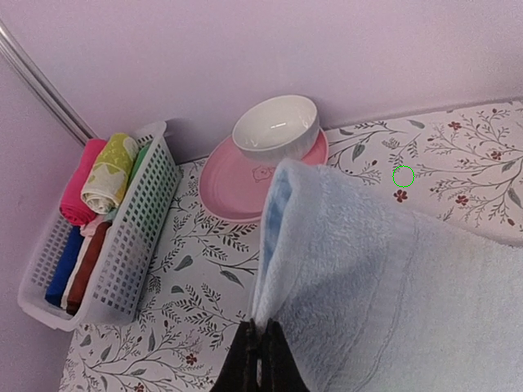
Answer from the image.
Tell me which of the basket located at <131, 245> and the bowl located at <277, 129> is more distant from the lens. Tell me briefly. The bowl.
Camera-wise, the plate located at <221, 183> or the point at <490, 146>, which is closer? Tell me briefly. The point at <490, 146> sits closer.
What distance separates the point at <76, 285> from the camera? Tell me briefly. It's about 322 millimetres away.
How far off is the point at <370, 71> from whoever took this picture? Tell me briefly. 340 millimetres, roughly.
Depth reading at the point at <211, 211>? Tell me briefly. It's roughly 367 millimetres from the lens.
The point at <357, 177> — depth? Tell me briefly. The point at <357, 177> sits about 335 millimetres away.
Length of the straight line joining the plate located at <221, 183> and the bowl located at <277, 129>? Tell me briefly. Somewhere around 119 millimetres.
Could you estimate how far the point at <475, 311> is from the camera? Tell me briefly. 178 millimetres or so.
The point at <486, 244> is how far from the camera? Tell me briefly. 216 millimetres from the camera.
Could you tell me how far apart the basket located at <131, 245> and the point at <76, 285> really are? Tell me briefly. Approximately 111 millimetres.
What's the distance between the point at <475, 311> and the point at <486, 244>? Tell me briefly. The distance is about 77 millimetres.
